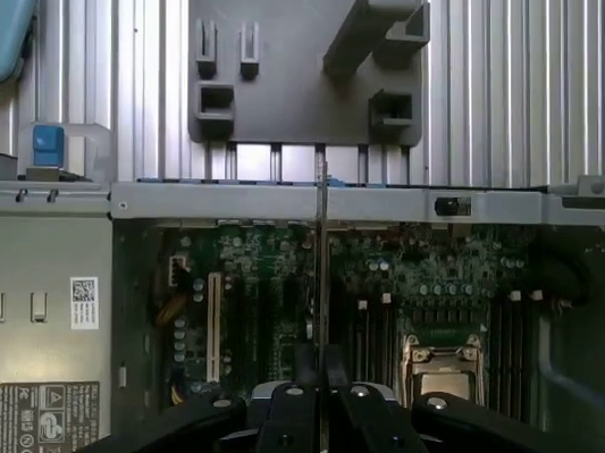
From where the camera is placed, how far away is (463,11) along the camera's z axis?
420mm

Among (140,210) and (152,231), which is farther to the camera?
(152,231)

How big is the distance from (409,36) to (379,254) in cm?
18.2

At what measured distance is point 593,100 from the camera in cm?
44.2

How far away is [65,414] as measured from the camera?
8.25 inches

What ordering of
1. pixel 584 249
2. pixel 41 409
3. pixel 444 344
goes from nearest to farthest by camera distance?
pixel 41 409 → pixel 584 249 → pixel 444 344

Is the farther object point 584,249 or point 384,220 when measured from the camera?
point 584,249

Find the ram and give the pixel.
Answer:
(322, 273)

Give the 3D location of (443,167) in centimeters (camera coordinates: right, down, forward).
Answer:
(13.0, -5.5, 41.8)

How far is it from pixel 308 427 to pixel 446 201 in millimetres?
171

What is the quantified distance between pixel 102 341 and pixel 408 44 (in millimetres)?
319

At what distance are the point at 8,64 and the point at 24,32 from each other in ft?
0.093

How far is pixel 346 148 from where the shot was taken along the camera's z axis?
1.322 feet

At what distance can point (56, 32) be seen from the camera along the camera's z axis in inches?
14.26

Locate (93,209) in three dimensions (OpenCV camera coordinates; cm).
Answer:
(-10.0, -0.8, 20.9)

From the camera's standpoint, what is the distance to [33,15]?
1.097 feet

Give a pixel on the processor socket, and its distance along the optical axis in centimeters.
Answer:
(443, 363), 39.0 centimeters

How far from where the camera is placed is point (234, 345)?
0.366m

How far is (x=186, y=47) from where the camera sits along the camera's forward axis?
0.379 meters
